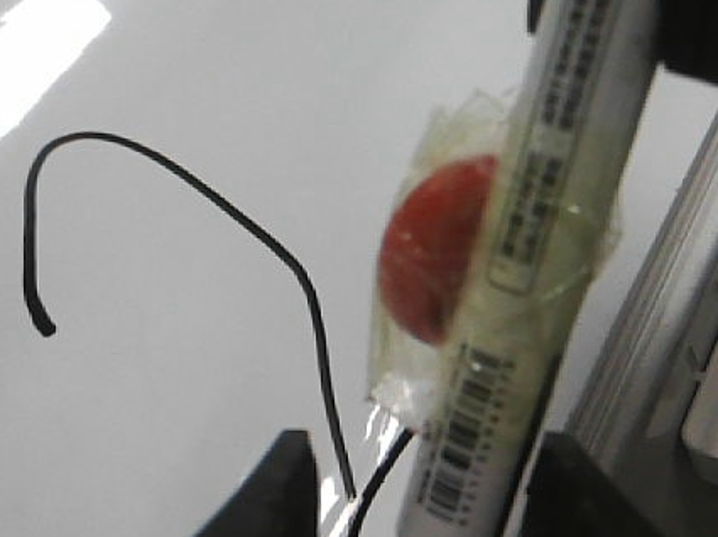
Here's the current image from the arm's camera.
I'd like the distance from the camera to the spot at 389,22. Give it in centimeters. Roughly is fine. About 27 cm.
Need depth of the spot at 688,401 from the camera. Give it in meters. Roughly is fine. Estimated at 0.38 m.
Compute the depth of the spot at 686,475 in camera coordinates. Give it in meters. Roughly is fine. It's about 0.38 m away.
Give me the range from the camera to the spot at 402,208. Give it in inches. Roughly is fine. Somewhere near 4 in.
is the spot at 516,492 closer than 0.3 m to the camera yes
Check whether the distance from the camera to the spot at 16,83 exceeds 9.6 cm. yes
